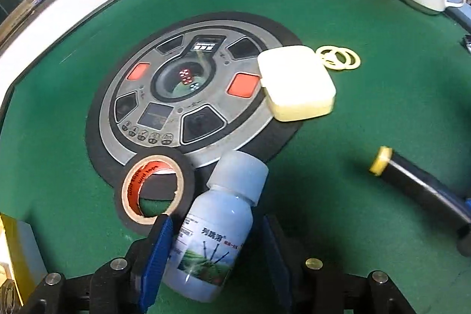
### Measure the width of the white bottle from the image. (Unit: millimetres) Digits only.
32

### nearer the camera? the round grey control panel or the black tape roll
black tape roll

### So which is further, the white bottle or the cream case?
cream case

